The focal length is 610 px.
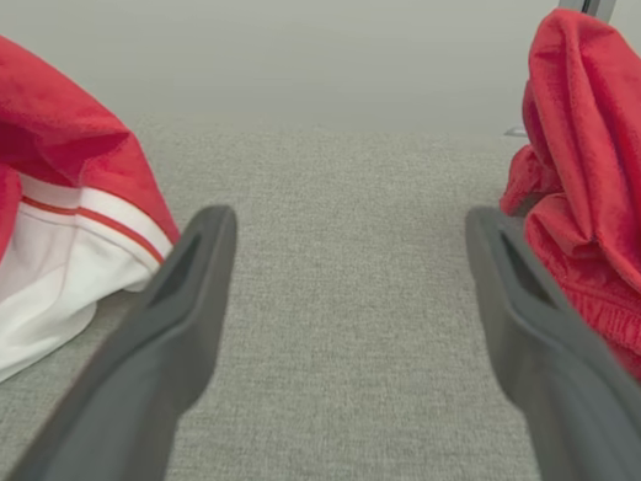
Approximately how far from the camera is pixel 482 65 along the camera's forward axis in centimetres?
70.4

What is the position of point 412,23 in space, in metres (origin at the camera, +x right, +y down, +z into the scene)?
(0.107, -0.253, 0.680)

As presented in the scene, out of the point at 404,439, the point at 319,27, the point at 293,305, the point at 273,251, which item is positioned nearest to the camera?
the point at 404,439

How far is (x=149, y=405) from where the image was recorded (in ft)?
0.24

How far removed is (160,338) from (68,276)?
0.628 ft

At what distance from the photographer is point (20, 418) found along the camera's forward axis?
0.770ft

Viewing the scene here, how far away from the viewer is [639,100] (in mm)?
234

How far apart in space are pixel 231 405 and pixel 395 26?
0.56 metres

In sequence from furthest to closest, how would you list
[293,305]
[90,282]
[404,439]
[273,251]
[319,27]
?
[319,27] → [273,251] → [293,305] → [90,282] → [404,439]

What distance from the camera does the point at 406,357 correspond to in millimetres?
261

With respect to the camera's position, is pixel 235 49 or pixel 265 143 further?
pixel 235 49

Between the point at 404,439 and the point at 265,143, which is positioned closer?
the point at 404,439

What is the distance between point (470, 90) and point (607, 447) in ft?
2.32

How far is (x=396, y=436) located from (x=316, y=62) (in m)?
0.57

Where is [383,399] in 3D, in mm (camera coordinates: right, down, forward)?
(25, 63, 244)

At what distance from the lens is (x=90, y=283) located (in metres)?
0.25

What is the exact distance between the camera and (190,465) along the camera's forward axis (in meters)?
0.22

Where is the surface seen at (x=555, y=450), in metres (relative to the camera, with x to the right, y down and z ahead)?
(0.028, 0.025, 0.071)

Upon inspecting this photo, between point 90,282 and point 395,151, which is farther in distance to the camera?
point 395,151

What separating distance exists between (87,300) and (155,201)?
0.05 metres

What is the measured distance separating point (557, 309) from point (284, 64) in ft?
2.24

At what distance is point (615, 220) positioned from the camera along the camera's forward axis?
0.23 meters

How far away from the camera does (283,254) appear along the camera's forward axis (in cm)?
31.2
